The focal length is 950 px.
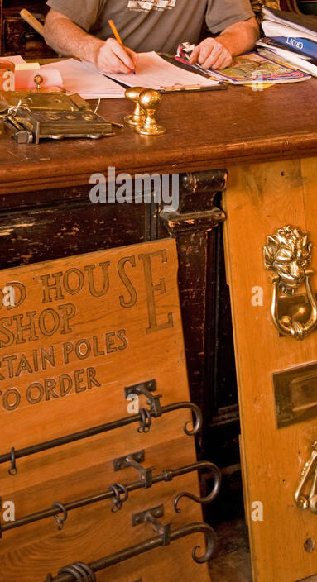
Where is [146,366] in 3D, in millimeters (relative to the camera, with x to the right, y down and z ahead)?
(-23, 139, 1766)

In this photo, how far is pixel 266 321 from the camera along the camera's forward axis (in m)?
1.95

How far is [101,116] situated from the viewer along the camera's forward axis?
1849mm

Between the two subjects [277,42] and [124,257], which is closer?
[124,257]

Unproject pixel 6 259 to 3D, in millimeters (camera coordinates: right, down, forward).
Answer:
(-271, -57, 1681)

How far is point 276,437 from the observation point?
197 cm

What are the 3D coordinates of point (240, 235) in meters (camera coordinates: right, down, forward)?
(0.17, -0.11, 1.92)

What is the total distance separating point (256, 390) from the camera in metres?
1.94

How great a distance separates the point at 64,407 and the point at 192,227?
1.46 feet

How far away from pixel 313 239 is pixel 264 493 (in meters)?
0.53

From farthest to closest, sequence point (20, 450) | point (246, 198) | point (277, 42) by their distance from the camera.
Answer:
point (277, 42), point (246, 198), point (20, 450)

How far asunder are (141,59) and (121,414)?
114 cm

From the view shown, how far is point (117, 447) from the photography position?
1.73 meters

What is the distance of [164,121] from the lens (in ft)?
6.28

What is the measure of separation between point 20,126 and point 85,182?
0.20m

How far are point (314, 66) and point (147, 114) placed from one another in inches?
29.6

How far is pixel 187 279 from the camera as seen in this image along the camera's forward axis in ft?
6.29

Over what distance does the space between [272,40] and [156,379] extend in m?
1.24

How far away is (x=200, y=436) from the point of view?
6.74 feet

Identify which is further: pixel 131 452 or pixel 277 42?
pixel 277 42

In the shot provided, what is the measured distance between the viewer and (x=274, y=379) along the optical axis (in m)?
1.97

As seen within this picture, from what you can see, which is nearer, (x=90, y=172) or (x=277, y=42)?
(x=90, y=172)

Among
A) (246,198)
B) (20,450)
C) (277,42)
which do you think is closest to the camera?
(20,450)
